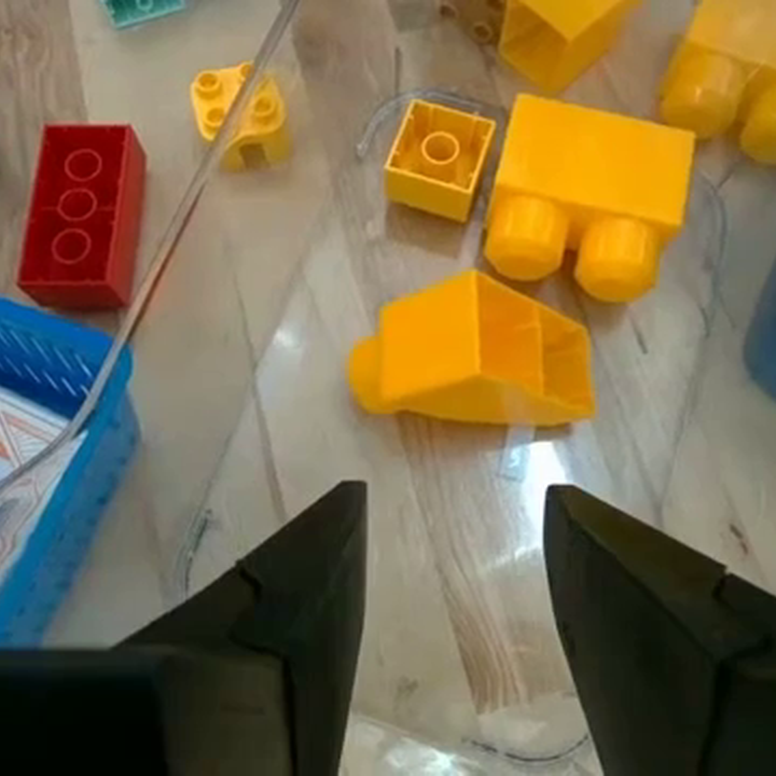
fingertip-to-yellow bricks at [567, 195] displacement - 1.9 in to the right, 1.4 in up, 5.7 in forward.
